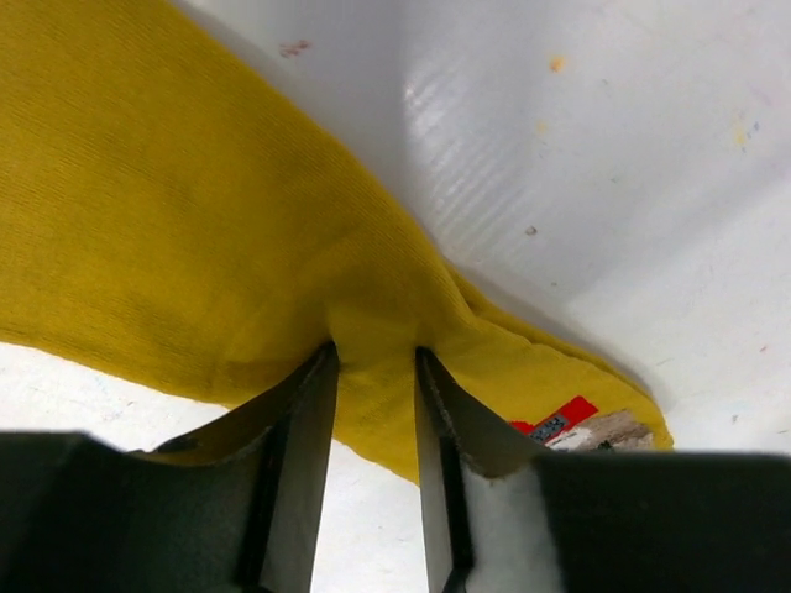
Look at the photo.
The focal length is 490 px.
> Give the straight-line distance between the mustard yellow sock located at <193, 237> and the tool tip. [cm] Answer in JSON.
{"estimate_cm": 6.3}
